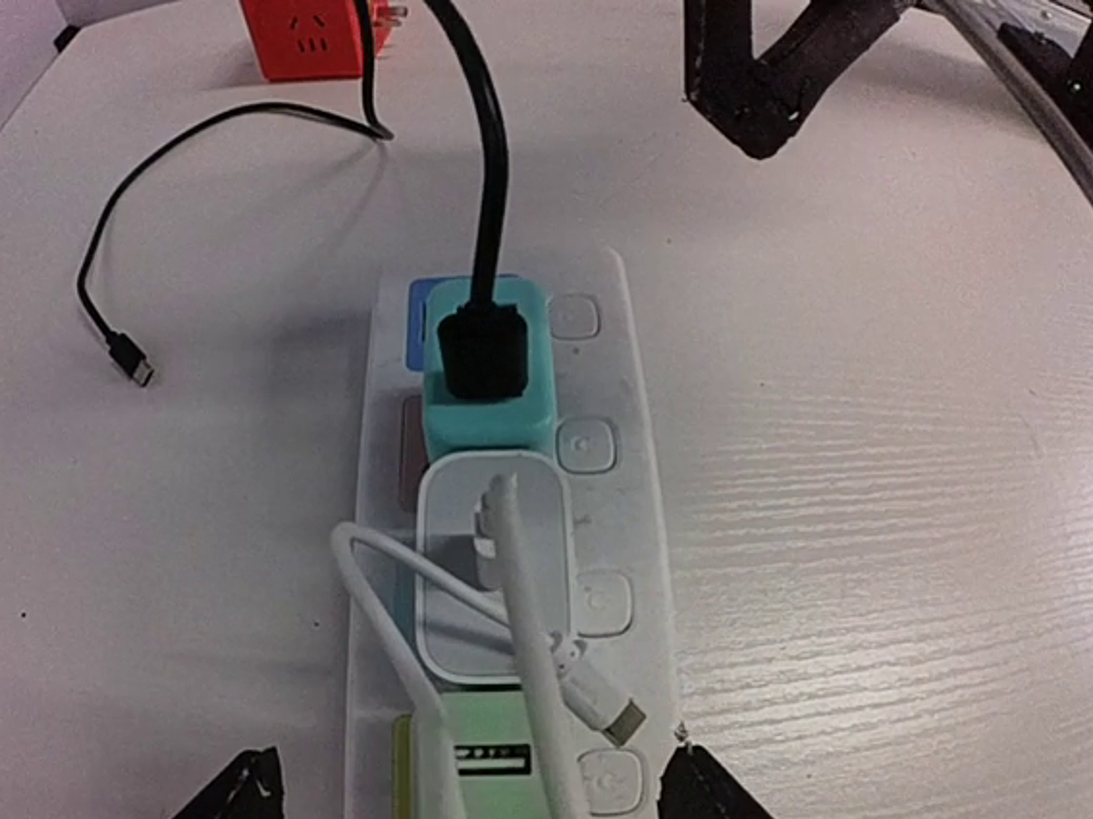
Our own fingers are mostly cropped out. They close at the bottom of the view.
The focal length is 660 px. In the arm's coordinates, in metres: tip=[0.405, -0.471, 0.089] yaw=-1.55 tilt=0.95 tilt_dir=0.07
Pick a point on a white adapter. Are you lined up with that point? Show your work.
White adapter: at (482, 573)
Where the gripper would land if lowered vertically: (470, 790)
Gap right in the image ≈ 0.002 m
Gap up in the image ≈ 0.037 m
Image right, in the arm's axes = (cos(yaw), sin(yaw)) = (cos(-1.55), sin(-1.55)) = (0.021, -1.000)
Image up, in the arm's axes = (-sin(yaw), cos(yaw)) = (1.000, 0.021)
Move = gap right · image right + gap up · image up = 0.002 · (0.021, -1.000) + 0.037 · (1.000, 0.021) = (0.037, -0.001) m
New position = tip + move = (0.405, -0.471) + (0.037, -0.001) = (0.442, -0.472) m
Length of the move = √(0.037² + (-0.001)²) = 0.037 m
Lined up (within 0.02 m)? 0.037 ≥ 0.02, so no
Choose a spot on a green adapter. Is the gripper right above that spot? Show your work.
Green adapter: at (488, 771)
Where the gripper would land if lowered vertically: (470, 790)
Gap right in the image ≈ 0.003 m
Gap up in the image ≈ 0.003 m
Image right, in the arm's axes = (cos(yaw), sin(yaw)) = (cos(-1.55), sin(-1.55)) = (0.021, -1.000)
Image up, in the arm's axes = (-sin(yaw), cos(yaw)) = (1.000, 0.021)
Move = gap right · image right + gap up · image up = 0.003 · (0.021, -1.000) + 0.003 · (1.000, 0.021) = (0.003, -0.003) m
New position = tip + move = (0.405, -0.471) + (0.003, -0.003) = (0.408, -0.474) m
Length of the move = √(0.003² + (-0.003)²) = 0.004 m
Lined up (within 0.02 m)? 0.004 < 0.02, so yes
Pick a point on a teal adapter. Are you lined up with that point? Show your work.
Teal adapter: at (492, 426)
Where the gripper would land if lowered vertically: (470, 790)
Gap right in the image ≈ 0.004 m
Gap up in the image ≈ 0.064 m
Image right, in the arm's axes = (cos(yaw), sin(yaw)) = (cos(-1.55), sin(-1.55)) = (0.021, -1.000)
Image up, in the arm's axes = (-sin(yaw), cos(yaw)) = (1.000, 0.021)
Move = gap right · image right + gap up · image up = 0.004 · (0.021, -1.000) + 0.064 · (1.000, 0.021) = (0.064, -0.003) m
New position = tip + move = (0.405, -0.471) + (0.064, -0.003) = (0.469, -0.474) m
Length of the move = √(0.064² + (-0.003)²) = 0.064 m
Lined up (within 0.02 m)? 0.064 ≥ 0.02, so no
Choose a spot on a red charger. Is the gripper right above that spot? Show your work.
Red charger: at (315, 27)
Where the gripper would land if lowered vertically: (470, 790)
Gap right in the image ≈ -0.081 m
Gap up in the image ≈ 0.323 m
Image right, in the arm's axes = (cos(yaw), sin(yaw)) = (cos(-1.55), sin(-1.55)) = (0.021, -1.000)
Image up, in the arm's axes = (-sin(yaw), cos(yaw)) = (1.000, 0.021)
Move = gap right · image right + gap up · image up = -0.081 · (0.021, -1.000) + 0.323 · (1.000, 0.021) = (0.321, 0.088) m
New position = tip + move = (0.405, -0.471) + (0.321, 0.088) = (0.726, -0.383) m
Length of the move = √(0.321² + 0.088²) = 0.333 m
Lined up (within 0.02 m)? 0.333 ≥ 0.02, so no
